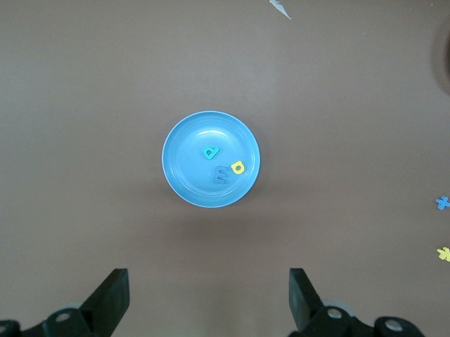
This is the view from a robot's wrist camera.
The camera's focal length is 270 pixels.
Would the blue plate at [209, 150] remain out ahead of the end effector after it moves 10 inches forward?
yep
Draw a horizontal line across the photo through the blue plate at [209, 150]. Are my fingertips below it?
Yep.
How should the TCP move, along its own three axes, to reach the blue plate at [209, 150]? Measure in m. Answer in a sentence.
You'd move 0.026 metres to the left, 0.070 metres up and 0.410 metres forward.
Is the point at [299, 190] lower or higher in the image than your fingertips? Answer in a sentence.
In the image, the point at [299, 190] appears higher than the fingertips.
